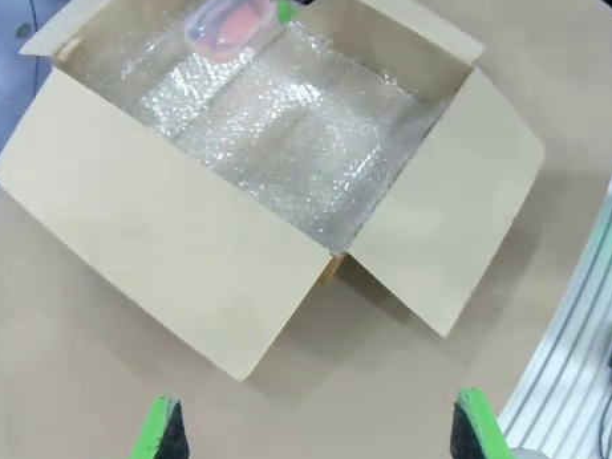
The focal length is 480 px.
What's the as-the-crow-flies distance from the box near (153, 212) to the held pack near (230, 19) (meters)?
Around 0.198 m.
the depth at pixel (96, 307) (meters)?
0.452 m.
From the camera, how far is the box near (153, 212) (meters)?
About 0.398 m.
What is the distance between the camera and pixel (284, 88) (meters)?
Maybe 0.546 m.
